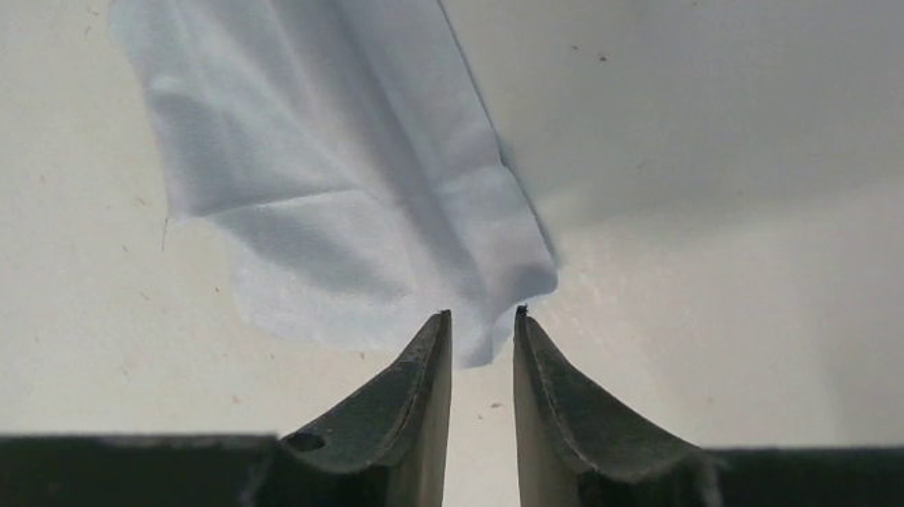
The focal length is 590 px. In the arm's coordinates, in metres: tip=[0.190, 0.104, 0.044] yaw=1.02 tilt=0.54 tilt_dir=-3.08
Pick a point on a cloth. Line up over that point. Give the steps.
Cloth: pixel (318, 115)
Where the gripper would land: (520, 268)
Offset right in the image ~ -0.063 m
Offset up in the image ~ 0.042 m
Image right, in the arm's axes = (cos(yaw), sin(yaw)) = (cos(1.02), sin(1.02)) = (0.523, 0.852)
Image up, in the arm's axes = (-sin(yaw), cos(yaw)) = (-0.852, 0.523)
Move = offset right * image right + offset up * image up = -0.063 * (0.523, 0.852) + 0.042 * (-0.852, 0.523) = (-0.069, -0.032) m
Target = tip + move = (0.190, 0.104) + (-0.069, -0.032) = (0.121, 0.072) m
Length of the move = sqrt((-0.069)**2 + (-0.032)**2) = 0.076 m
Already lined up (within 0.02 m)? 0.076 >= 0.02, so no
